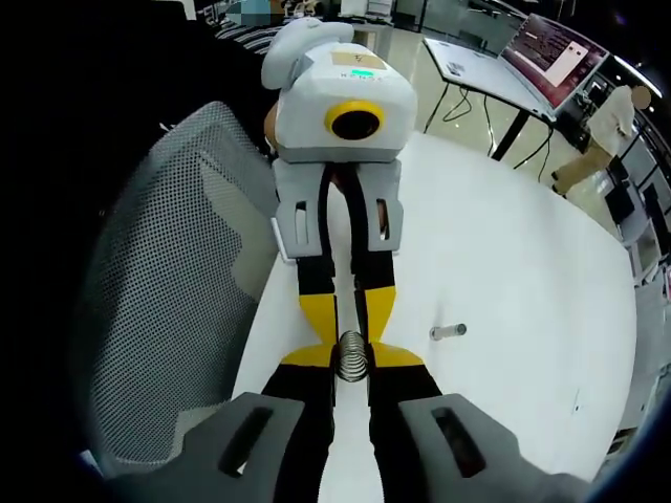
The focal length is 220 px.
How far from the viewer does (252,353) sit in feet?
0.69

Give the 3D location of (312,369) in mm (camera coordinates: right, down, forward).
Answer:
(-12, 48, 78)

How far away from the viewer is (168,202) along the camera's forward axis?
145mm

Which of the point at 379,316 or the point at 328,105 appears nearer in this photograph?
the point at 328,105

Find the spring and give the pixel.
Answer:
[353, 356]

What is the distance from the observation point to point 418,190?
0.31 metres

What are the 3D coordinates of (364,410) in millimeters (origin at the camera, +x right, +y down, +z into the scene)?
(22, 170, 186)

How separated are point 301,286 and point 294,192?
0.06 m

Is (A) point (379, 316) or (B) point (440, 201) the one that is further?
(B) point (440, 201)

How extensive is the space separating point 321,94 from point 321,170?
58mm

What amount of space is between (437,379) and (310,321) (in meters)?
0.18

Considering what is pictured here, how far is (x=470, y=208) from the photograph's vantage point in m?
0.30

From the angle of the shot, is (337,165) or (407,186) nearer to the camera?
(337,165)

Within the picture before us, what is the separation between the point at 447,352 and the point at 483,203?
24.3 centimetres

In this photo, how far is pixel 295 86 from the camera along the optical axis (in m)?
0.07

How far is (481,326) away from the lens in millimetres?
226

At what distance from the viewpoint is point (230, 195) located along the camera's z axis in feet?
0.68

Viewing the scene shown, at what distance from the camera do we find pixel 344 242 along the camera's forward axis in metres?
0.27
